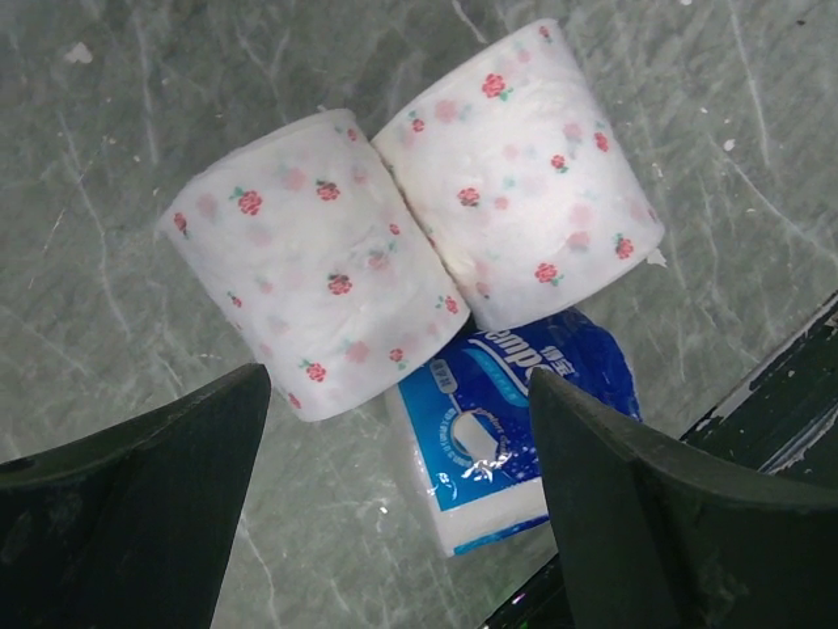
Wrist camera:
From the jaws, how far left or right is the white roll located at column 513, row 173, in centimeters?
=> right by 3.9 cm
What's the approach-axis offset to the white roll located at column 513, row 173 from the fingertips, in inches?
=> 4.2 in
